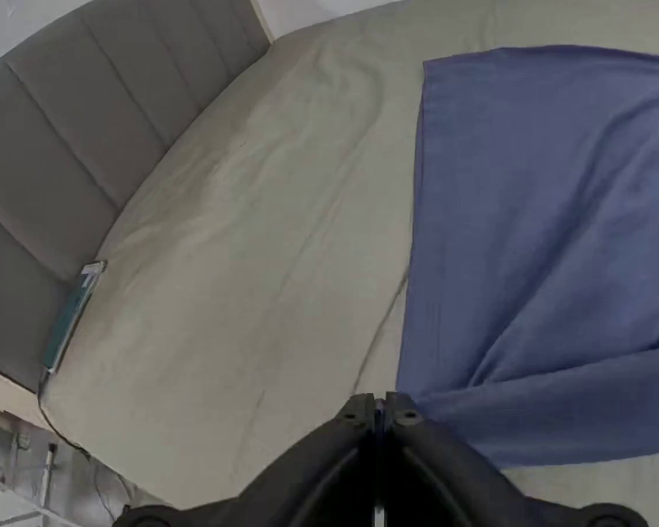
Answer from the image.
Can you tell how far the surface at (494, 42) is from the camera in centimeters? Leave out the unit.
38.4
Can you tell how far the surface at (104, 380) is from the camera in centimeters? Leave out the unit.
26.3
Can you tell how far the surface at (440, 0) is from the camera in centimeters? Leave out the unit.
66.0
Can you tell how far the surface at (335, 41) is from the camera in centimeters? Leave out the unit.
63.3
Can you tell how far the surface at (398, 150) is from the camera in centimeters? Leave out the unit.
28.8
Can you tell how far the surface at (364, 176) is from the camera in centimeters? Leave out the unit.
28.2
camera to the surface at (160, 276) distance pls
Give it in centimeters. Leave out the unit.
31.7
